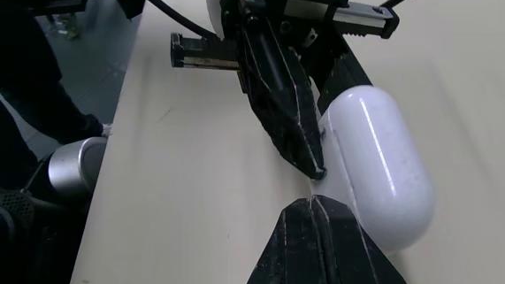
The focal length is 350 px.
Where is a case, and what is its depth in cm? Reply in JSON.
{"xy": [382, 165], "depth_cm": 9.8}
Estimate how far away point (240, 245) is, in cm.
21.5
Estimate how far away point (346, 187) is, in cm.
10.4
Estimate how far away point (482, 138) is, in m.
0.245
